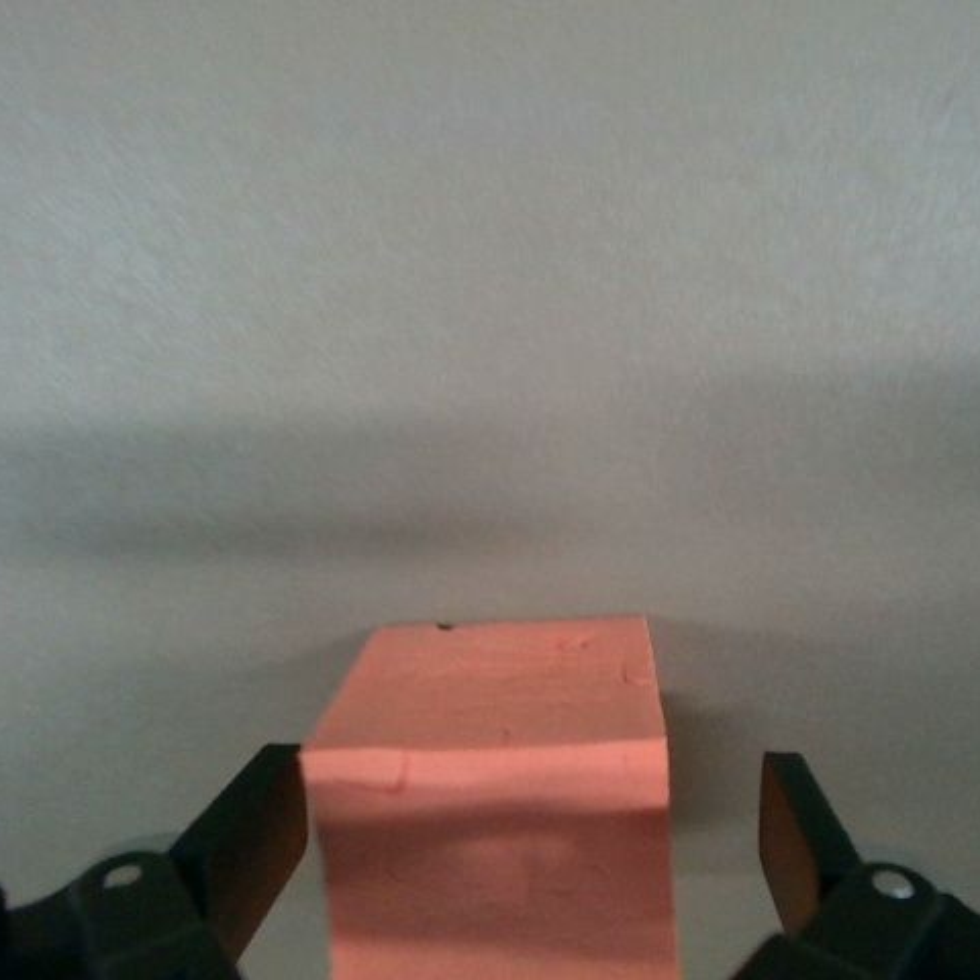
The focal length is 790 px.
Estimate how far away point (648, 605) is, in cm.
17.9
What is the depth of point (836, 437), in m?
0.172
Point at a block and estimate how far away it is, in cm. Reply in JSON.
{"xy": [484, 764], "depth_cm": 12.7}
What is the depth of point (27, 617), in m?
0.180
